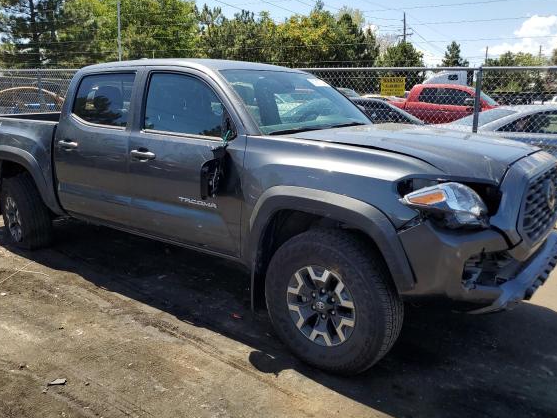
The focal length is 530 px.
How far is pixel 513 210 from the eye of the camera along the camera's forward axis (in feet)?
9.33

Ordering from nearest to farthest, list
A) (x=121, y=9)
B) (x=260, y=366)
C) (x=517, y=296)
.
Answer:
(x=517, y=296)
(x=260, y=366)
(x=121, y=9)

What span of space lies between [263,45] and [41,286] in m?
40.7

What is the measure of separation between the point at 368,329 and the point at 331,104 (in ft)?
6.88

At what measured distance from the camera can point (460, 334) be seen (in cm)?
389

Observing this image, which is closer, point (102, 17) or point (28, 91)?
point (28, 91)

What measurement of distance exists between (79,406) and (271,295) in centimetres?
130

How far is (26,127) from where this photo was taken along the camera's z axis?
5.11 meters

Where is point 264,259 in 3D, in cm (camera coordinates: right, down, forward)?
(-9, 34, 355)

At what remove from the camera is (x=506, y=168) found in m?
3.00

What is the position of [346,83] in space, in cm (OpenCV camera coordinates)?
(149, -275, 1152)

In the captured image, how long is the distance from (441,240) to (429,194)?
0.81 feet

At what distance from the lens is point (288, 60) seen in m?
43.7

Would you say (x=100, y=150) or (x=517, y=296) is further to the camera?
(x=100, y=150)

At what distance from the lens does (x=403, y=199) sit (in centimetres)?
283

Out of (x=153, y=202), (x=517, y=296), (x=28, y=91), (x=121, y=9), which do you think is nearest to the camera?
(x=517, y=296)

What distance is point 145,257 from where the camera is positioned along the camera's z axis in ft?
17.7

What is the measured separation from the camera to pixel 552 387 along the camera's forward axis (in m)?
3.23

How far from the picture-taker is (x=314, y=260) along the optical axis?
10.4 feet

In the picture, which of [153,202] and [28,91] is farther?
[28,91]

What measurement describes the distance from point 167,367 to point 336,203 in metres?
1.51

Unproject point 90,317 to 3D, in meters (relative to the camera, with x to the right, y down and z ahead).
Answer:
(-1.45, 0.84, 4.06)

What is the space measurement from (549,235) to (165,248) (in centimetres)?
372
